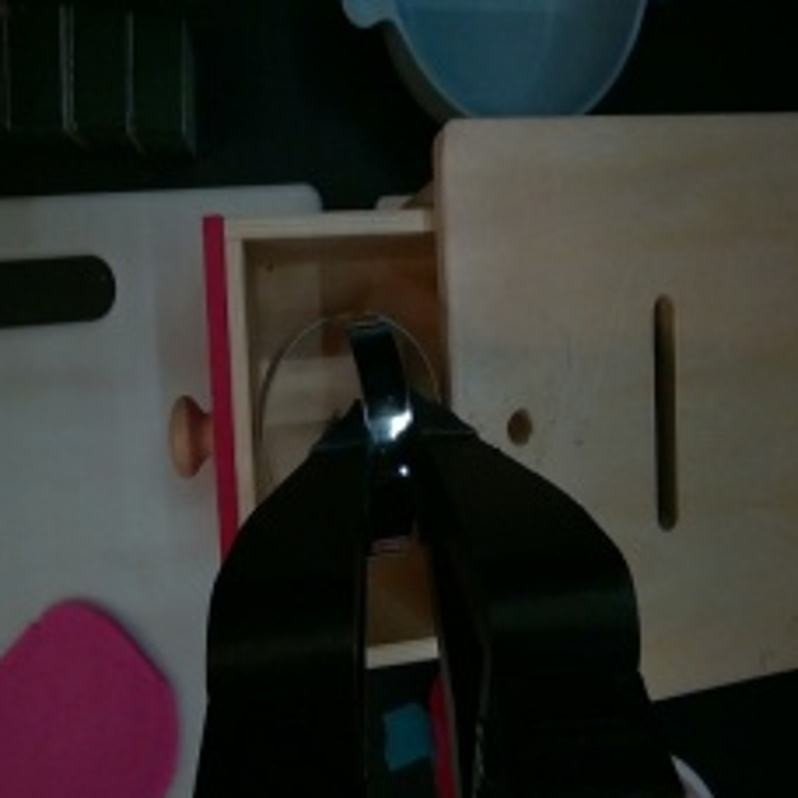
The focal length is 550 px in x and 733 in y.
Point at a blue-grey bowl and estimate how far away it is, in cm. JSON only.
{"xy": [505, 5], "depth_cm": 27.4}
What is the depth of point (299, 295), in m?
0.26
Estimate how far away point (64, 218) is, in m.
0.25
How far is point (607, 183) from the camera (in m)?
0.17
